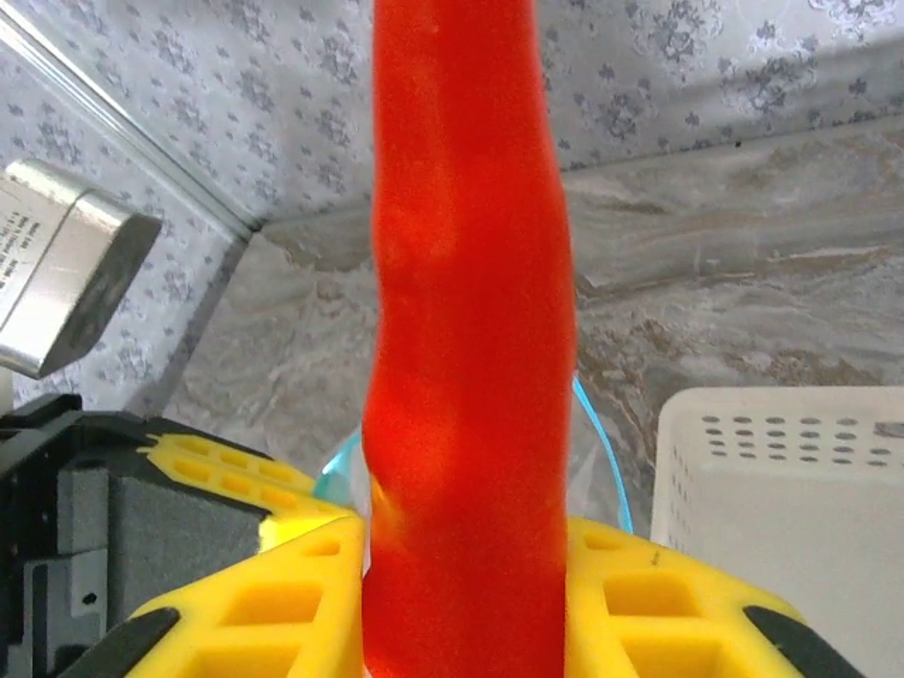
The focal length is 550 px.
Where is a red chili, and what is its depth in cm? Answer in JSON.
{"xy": [469, 399], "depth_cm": 5.8}
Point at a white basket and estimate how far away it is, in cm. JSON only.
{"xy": [780, 480], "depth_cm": 31.7}
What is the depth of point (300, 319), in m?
0.611
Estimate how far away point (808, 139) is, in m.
0.426
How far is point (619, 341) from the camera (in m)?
0.415
